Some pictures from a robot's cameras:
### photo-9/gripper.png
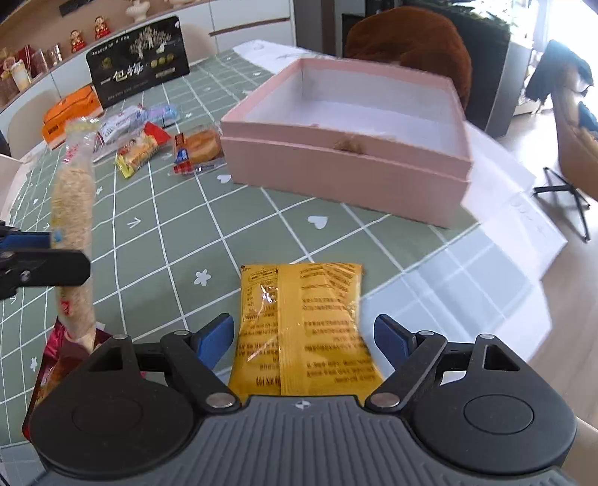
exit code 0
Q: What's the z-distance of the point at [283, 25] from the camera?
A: 43.7 inches
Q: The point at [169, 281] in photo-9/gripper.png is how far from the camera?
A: 7.7 inches
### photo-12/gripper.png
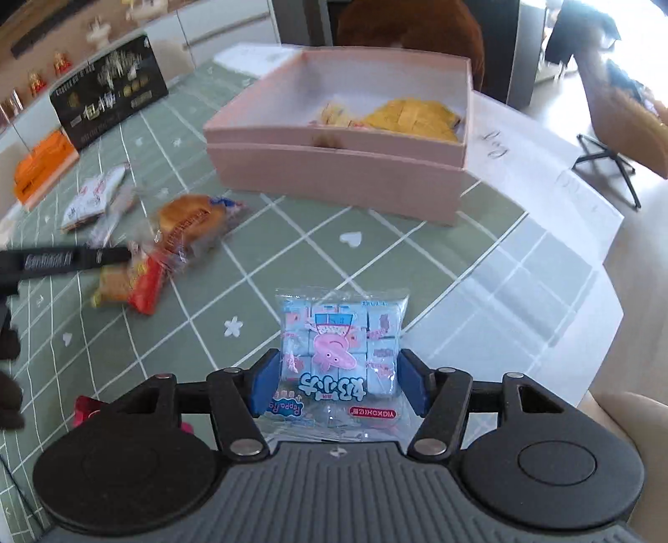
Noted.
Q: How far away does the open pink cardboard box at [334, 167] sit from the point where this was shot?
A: 8.0 inches
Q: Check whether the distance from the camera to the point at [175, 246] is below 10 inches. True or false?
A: true
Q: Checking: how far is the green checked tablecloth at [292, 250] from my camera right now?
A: 8.5 inches
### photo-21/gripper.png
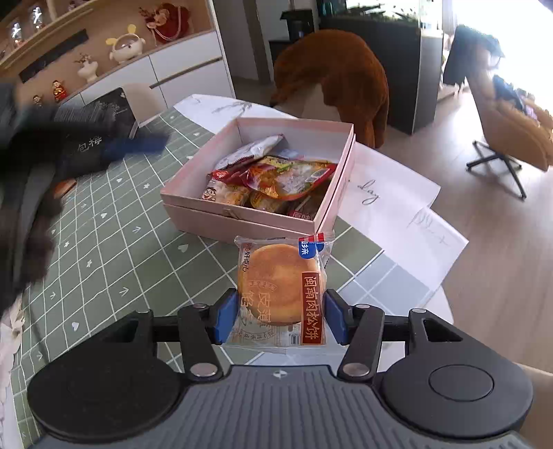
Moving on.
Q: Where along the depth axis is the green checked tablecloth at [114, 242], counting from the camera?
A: 13.6 inches
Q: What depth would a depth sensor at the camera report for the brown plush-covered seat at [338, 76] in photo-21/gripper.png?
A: 31.1 inches
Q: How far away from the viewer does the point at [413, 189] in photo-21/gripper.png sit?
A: 12.5 inches
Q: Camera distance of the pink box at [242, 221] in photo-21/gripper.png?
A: 10.2 inches
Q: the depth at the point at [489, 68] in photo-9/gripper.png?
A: 47.2 inches
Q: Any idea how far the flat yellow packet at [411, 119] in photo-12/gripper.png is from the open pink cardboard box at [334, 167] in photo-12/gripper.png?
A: 4.0 inches
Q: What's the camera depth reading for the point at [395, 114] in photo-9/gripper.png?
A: 12.6 inches
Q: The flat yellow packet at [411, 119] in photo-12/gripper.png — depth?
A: 9.6 inches
